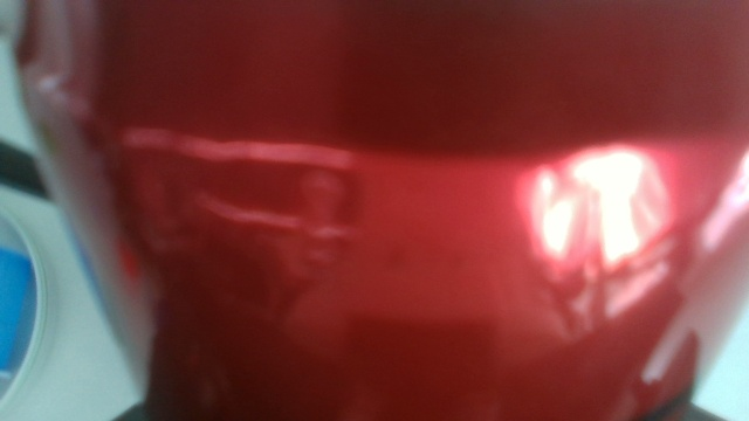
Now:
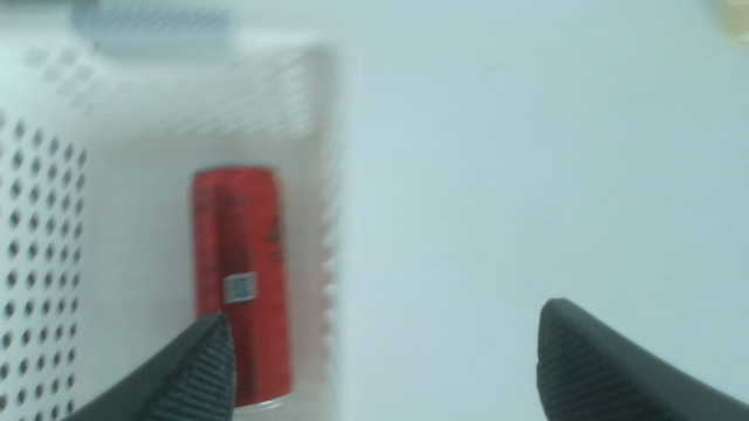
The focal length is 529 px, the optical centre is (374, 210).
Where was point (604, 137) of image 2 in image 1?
out of view
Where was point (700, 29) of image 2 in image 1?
out of view
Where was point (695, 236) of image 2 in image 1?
out of view
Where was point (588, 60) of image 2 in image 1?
out of view
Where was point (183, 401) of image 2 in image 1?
on the gripper
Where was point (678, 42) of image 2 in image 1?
out of view
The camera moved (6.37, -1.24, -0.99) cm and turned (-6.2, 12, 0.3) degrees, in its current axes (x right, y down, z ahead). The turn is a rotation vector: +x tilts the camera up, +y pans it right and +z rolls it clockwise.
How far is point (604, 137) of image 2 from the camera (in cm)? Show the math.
Same point in image 1: out of view, so can't triangulate
Estimated depth: about 41.8 cm
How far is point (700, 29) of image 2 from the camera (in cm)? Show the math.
Same point in image 1: out of view, so can't triangulate
Estimated depth: about 44.0 cm
